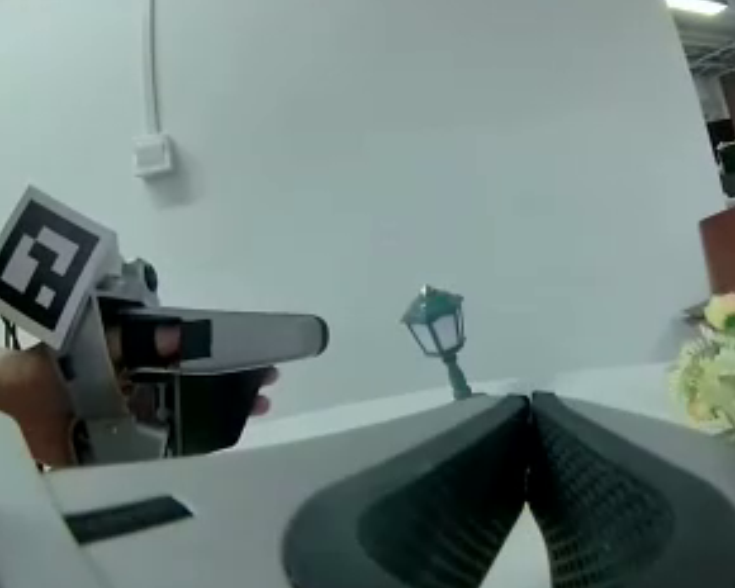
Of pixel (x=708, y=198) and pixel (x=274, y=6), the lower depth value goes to pixel (x=274, y=6).
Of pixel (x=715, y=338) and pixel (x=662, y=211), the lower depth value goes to pixel (x=715, y=338).
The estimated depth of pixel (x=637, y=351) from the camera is 110.8 cm.
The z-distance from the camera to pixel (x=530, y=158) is 101.1 cm.
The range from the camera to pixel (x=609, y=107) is 102.8 cm.
